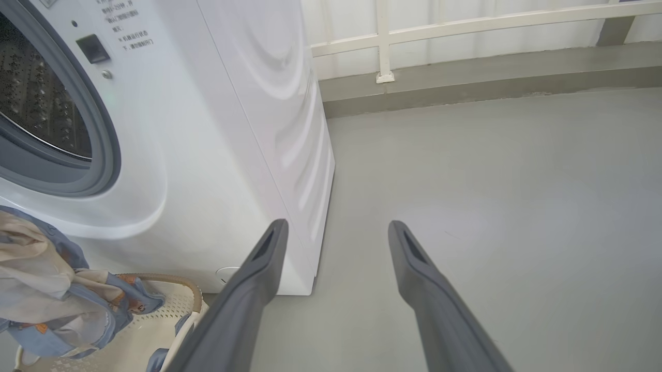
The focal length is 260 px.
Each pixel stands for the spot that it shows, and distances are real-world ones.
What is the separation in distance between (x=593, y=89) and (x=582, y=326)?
0.855 m

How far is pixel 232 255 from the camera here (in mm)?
385

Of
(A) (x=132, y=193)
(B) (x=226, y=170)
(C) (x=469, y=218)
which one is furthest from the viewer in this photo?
(C) (x=469, y=218)

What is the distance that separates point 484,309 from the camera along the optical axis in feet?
1.320

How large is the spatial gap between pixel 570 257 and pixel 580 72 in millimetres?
723

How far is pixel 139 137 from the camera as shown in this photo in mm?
270

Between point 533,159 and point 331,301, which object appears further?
point 533,159

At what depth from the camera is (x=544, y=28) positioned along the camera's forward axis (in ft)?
3.064

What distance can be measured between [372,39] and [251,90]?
0.799 meters

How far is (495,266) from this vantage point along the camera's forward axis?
17.78 inches

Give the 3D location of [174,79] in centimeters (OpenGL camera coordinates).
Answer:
(-12.7, 8.6, -20.6)

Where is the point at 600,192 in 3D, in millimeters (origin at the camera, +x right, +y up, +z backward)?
(571, -18, -514)

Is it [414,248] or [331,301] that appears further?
[331,301]

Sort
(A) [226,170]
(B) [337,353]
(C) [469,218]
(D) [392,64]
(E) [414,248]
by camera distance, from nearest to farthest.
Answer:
(E) [414,248]
(A) [226,170]
(B) [337,353]
(C) [469,218]
(D) [392,64]

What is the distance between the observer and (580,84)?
0.807m

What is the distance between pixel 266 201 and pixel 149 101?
0.512 ft

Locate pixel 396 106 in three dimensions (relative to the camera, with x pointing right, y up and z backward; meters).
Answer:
(0.250, 0.292, -0.957)

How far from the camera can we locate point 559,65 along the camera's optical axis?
2.769ft

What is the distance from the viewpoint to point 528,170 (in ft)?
1.981

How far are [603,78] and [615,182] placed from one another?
19.83 inches

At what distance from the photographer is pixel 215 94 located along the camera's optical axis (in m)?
0.230

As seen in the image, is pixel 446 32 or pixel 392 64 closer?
pixel 446 32

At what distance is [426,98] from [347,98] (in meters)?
0.287
